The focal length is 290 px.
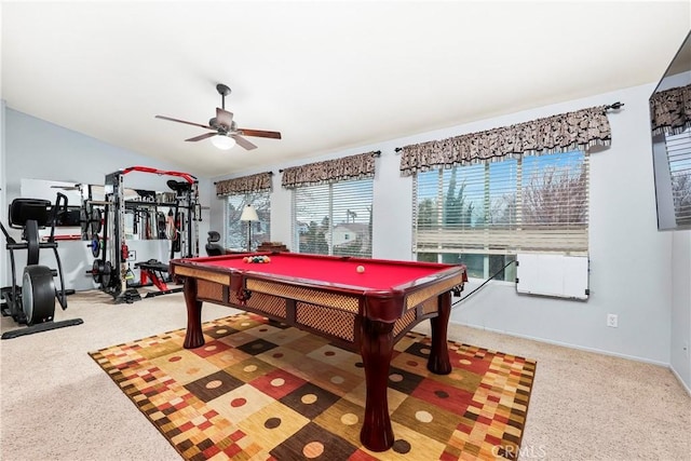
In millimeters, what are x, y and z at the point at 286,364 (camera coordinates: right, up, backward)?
(-475, -1080, -2346)

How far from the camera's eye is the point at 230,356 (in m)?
2.48

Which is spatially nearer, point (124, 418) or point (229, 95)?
point (124, 418)

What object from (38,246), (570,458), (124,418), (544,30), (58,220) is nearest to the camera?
(570,458)

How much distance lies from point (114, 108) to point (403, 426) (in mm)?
5132

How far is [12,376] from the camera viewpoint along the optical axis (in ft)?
7.02

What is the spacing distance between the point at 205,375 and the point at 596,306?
11.3 feet

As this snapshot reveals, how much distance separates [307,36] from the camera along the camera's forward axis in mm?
2404

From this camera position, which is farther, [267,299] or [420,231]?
[420,231]

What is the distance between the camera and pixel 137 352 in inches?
101

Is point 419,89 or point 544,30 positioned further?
point 419,89

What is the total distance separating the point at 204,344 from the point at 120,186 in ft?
10.4

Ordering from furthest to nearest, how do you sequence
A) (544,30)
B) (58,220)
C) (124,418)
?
(58,220) > (544,30) > (124,418)

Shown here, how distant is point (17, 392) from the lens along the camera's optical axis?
1.93 meters

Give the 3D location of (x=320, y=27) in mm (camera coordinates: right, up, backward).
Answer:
(-201, 1609, -2305)

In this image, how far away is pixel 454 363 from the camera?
2.41 m

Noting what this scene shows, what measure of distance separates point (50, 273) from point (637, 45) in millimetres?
5894

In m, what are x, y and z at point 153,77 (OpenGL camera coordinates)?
(-2.14, 1.71, -3.24)

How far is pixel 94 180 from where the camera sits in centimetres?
526

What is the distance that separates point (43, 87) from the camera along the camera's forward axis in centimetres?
370

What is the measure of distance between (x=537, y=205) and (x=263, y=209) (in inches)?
183

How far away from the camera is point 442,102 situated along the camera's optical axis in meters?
3.08

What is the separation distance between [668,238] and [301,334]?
3364mm
